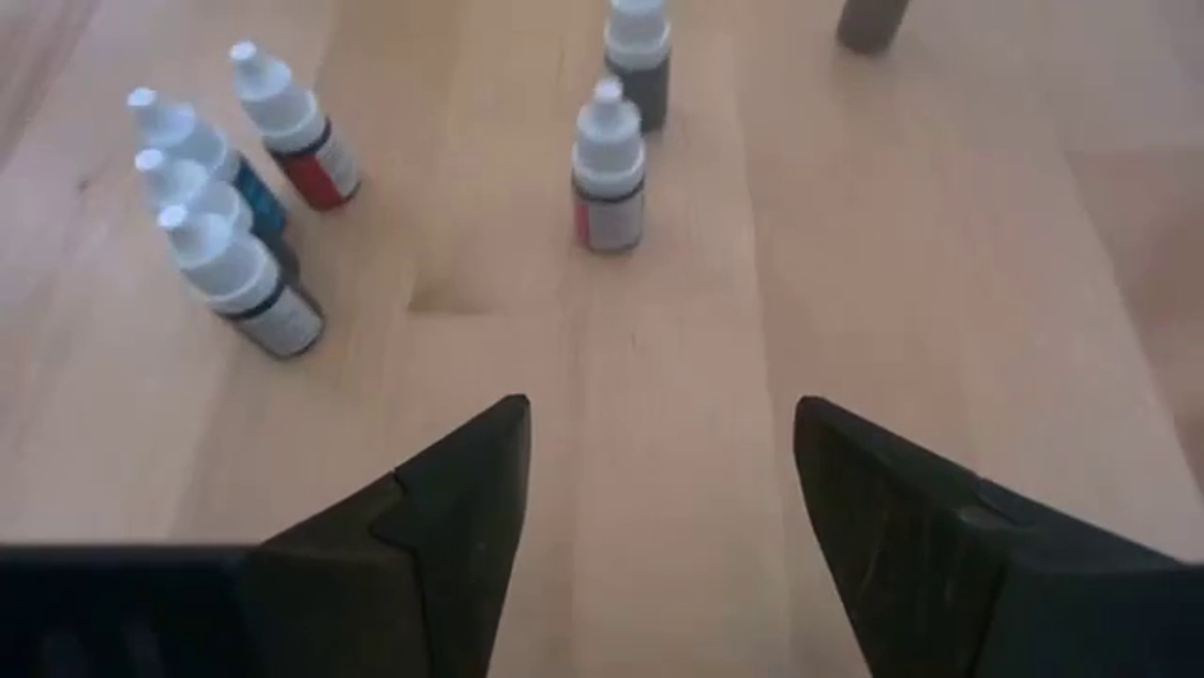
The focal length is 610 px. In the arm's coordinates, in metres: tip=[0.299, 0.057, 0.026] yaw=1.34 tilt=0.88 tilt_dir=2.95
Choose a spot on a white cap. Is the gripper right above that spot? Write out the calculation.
White cap: pixel (636, 40)
Spot straight below the gripper: (653, 489)
Error right in the image: about -0.001 m
Error up in the image: about 0.107 m
Image right, in the arm's axes = (cos(yaw), sin(yaw)) = (cos(1.34), sin(1.34)) = (0.229, 0.973)
Image up, in the arm's axes = (-sin(yaw), cos(yaw)) = (-0.973, 0.229)
Move = error right * image right + error up * image up = -0.001 * (0.229, 0.973) + 0.107 * (-0.973, 0.229) = (-0.104, 0.024) m
Goal = tip + move = (0.299, 0.057) + (-0.104, 0.024) = (0.195, 0.081) m
Distance to move = sqrt((-0.104)^2 + 0.024^2) = 0.107 m
Lined up (within 0.02 m)? 0.107 >= 0.02, so no
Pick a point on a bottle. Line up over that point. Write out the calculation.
Bottle: pixel (315, 161)
Spot straight below the gripper: (653, 489)
Error right in the image: about -0.088 m
Error up in the image: about 0.081 m
Image right, in the arm's axes = (cos(yaw), sin(yaw)) = (cos(1.34), sin(1.34)) = (0.229, 0.973)
Image up, in the arm's axes = (-sin(yaw), cos(yaw)) = (-0.973, 0.229)
Move = error right * image right + error up * image up = -0.088 * (0.229, 0.973) + 0.081 * (-0.973, 0.229) = (-0.099, -0.067) m
Goal = tip + move = (0.299, 0.057) + (-0.099, -0.067) = (0.200, -0.010) m
Distance to move = sqrt((-0.099)^2 + (-0.067)^2) = 0.120 m
Lined up before moving (within 0.02 m)? 0.120 >= 0.02, so no
